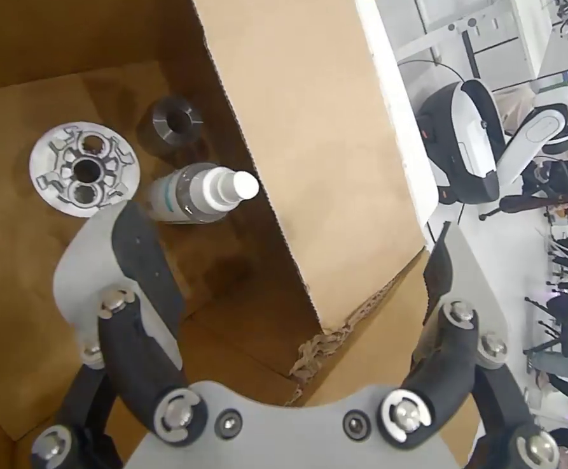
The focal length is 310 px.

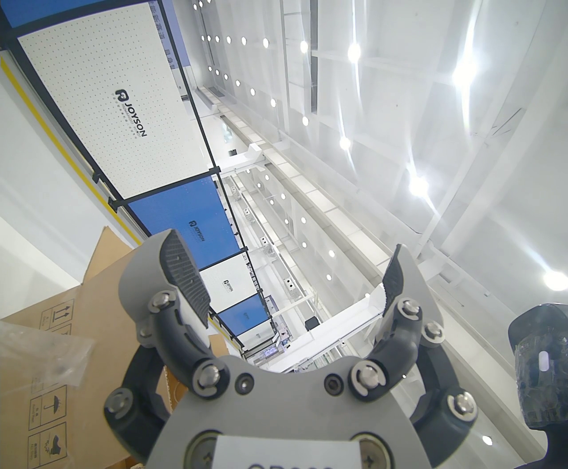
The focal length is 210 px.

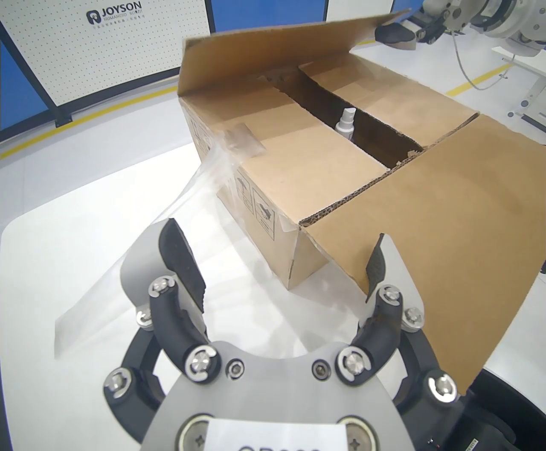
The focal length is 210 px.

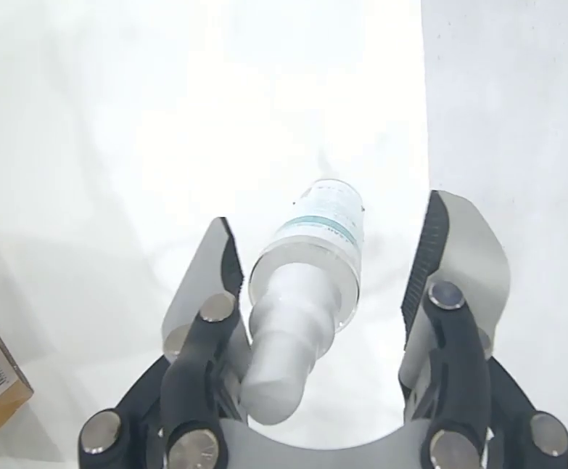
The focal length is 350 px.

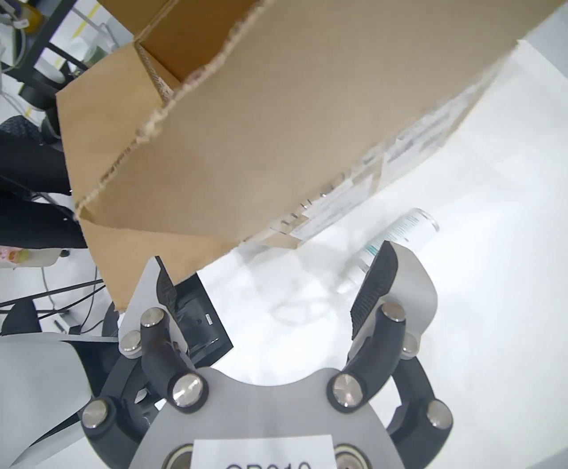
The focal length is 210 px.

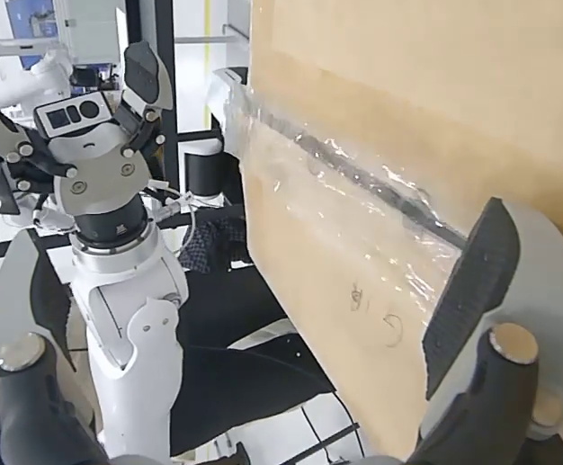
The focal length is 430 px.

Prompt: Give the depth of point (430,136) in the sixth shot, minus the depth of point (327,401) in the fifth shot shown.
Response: 0.077 m.

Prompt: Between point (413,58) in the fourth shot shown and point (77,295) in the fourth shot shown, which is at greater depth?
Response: Point (77,295) in the fourth shot shown.

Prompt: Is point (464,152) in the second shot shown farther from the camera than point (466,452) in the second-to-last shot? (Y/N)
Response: Y.

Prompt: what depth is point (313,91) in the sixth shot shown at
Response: Around 0.192 m.

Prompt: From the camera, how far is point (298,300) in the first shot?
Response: Around 0.245 m.

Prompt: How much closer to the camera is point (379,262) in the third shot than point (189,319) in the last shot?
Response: 0.789 m.

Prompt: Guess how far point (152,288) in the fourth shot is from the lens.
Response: Around 0.265 m.

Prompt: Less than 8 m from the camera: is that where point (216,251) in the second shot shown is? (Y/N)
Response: Y.

